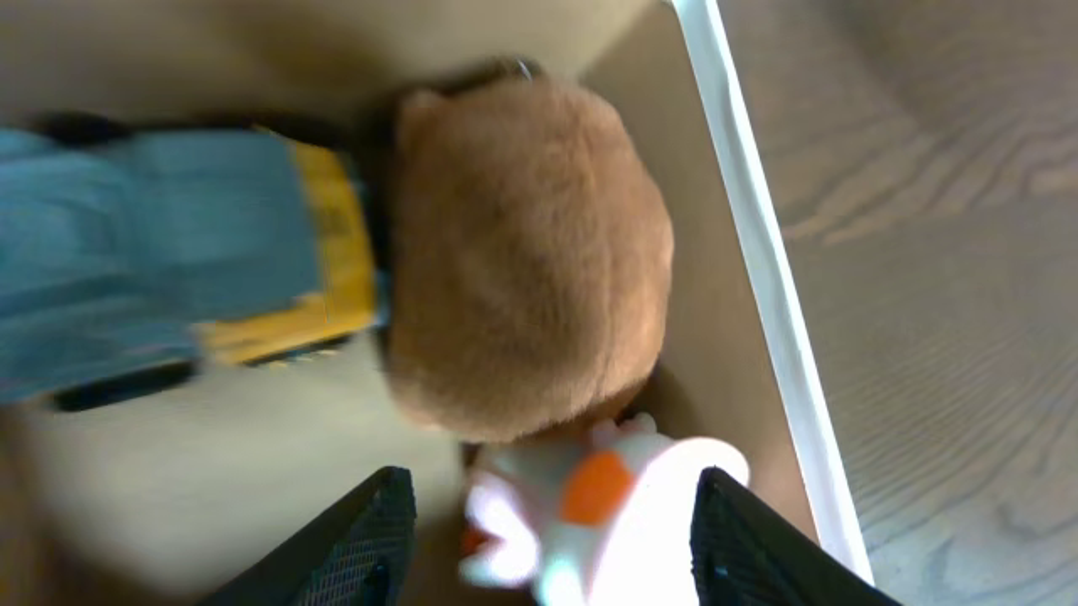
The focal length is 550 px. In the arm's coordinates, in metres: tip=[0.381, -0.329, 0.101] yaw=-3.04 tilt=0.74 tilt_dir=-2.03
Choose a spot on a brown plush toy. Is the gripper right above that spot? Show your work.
Brown plush toy: at (533, 236)
Going straight down, the gripper lands at: (405, 443)
Error right in the image ≈ 0.007 m
Error up in the image ≈ 0.053 m
Image right, in the arm's axes = (cos(yaw), sin(yaw)) = (cos(-3.04), sin(-3.04)) = (-0.995, -0.101)
Image up, in the arm's axes = (-sin(yaw), cos(yaw)) = (0.101, -0.995)
Move = error right * image right + error up * image up = 0.007 * (-0.995, -0.101) + 0.053 * (0.101, -0.995) = (-0.002, -0.053) m
Target = tip + move = (0.381, -0.329) + (-0.002, -0.053) = (0.379, -0.382) m
Length of the move = sqrt((-0.002)^2 + (-0.053)^2) = 0.053 m
Lined up (within 0.02 m)? 0.053 >= 0.02, so no
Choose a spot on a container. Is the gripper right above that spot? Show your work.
Container: at (186, 473)
Going straight down, the gripper lands at: (405, 443)
Error right in the image ≈ -0.065 m
Error up in the image ≈ -0.007 m
Image right, in the arm's axes = (cos(yaw), sin(yaw)) = (cos(-3.04), sin(-3.04)) = (-0.995, -0.101)
Image up, in the arm's axes = (-sin(yaw), cos(yaw)) = (0.101, -0.995)
Move = error right * image right + error up * image up = -0.065 * (-0.995, -0.101) + (-0.007) * (0.101, -0.995) = (0.064, 0.014) m
Target = tip + move = (0.381, -0.329) + (0.064, 0.014) = (0.445, -0.315) m
Length of the move = sqrt(0.064^2 + 0.014^2) = 0.066 m
Lined up (within 0.02 m)? 0.066 >= 0.02, so no
